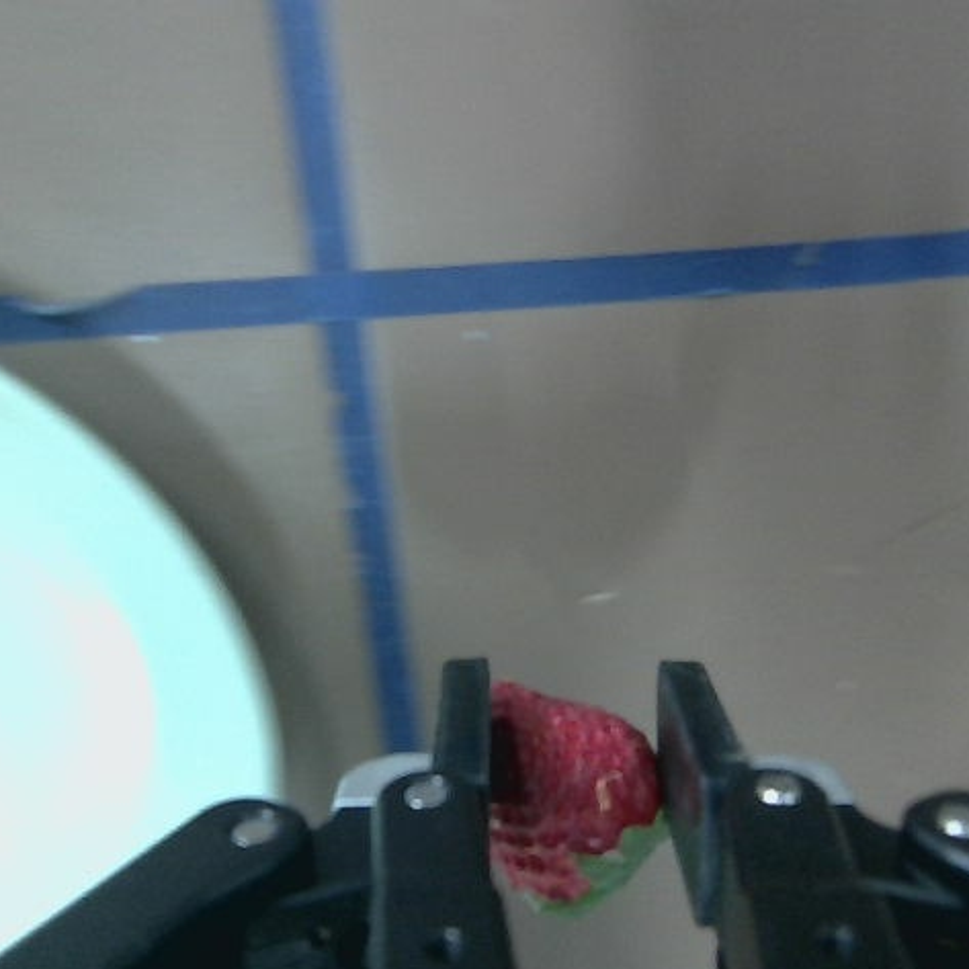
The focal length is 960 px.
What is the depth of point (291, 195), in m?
0.19
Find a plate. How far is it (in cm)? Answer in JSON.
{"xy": [52, 695], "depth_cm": 21.3}
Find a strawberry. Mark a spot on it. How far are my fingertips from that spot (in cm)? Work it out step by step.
Where the fingertips would meet: pixel (577, 721), depth ≈ 15.9 cm
Strawberry: pixel (576, 779), depth ≈ 14.2 cm
Forward = object depth - fingertip depth = 14.2 - 15.9 = -1.7 cm
Right of the fingertips ≈ -0.1 cm
Down from the fingertips ≈ 0.5 cm
Straight-line distance = √(forward² + right² + down²) = √((-1.7)² + (-0.1)² + 0.5²) = 1.8 cm
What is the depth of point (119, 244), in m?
0.19
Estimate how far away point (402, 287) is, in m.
0.20
